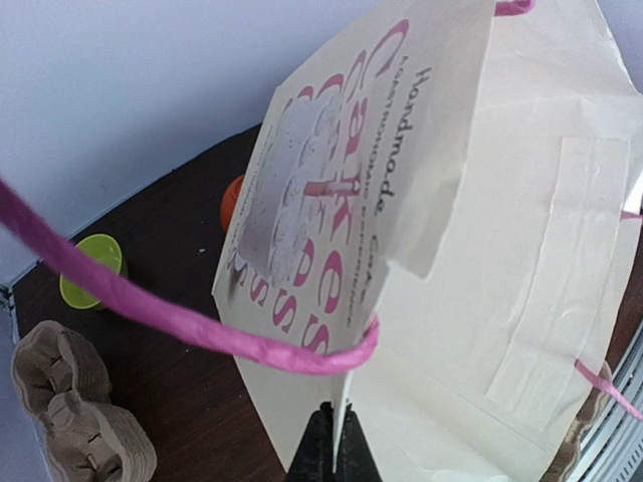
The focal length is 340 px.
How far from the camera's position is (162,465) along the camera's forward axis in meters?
0.32

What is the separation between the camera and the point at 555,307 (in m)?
0.24

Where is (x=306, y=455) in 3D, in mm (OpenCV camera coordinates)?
(-5, 46, 67)

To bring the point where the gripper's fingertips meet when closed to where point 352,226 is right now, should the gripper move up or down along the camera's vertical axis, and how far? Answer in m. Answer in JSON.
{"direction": "up", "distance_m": 0.060}

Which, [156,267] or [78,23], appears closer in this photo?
[78,23]

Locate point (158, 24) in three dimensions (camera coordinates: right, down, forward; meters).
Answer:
(-0.229, -0.299, 0.338)

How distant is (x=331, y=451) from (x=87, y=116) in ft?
1.69

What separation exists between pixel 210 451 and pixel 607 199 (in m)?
0.49

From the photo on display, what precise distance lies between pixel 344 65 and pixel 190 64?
0.40 meters

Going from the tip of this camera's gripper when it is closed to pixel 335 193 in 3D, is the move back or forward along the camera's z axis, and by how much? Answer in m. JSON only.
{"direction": "forward", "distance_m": 0.024}

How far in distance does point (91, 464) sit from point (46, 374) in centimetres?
12.4

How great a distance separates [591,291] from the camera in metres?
0.24

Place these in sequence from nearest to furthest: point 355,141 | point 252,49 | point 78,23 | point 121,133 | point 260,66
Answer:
point 355,141 → point 78,23 → point 121,133 → point 252,49 → point 260,66

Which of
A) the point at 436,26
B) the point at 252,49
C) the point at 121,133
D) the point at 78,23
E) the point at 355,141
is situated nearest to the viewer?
the point at 436,26

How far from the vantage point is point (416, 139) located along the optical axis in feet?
0.26

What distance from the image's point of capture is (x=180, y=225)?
47.4 centimetres

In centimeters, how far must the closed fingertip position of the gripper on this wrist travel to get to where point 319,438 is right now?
2.1

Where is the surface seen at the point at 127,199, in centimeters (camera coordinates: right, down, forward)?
(-35.3, -8.9, 50.8)

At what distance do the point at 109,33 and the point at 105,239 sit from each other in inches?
11.10

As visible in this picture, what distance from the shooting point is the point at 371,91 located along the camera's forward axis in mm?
108

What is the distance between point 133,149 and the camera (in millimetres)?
461

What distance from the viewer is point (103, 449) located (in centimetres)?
26.9

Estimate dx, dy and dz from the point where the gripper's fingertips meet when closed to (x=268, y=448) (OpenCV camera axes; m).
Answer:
(-0.073, 0.175, 0.246)

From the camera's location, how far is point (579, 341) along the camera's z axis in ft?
0.79

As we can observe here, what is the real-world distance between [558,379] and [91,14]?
0.63 m

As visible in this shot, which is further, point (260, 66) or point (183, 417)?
point (260, 66)
